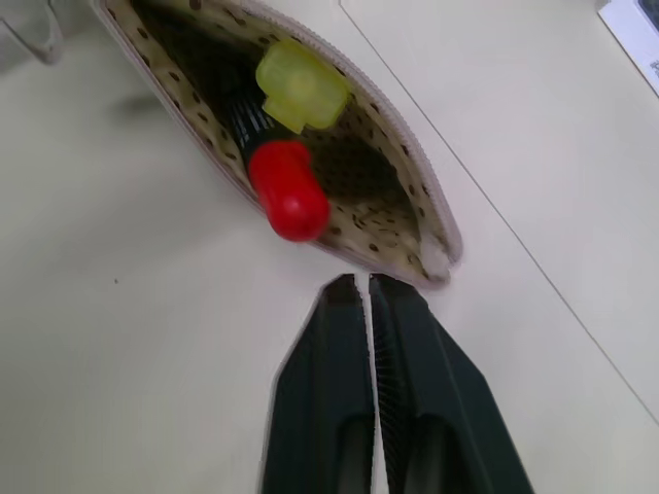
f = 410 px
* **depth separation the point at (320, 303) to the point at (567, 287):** 20.3 cm
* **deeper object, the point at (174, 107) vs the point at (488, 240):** The point at (488, 240)
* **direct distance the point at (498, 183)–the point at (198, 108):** 21.8 cm
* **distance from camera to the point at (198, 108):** 15.0 cm
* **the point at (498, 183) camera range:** 28.6 cm
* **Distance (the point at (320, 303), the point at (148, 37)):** 12.1 cm
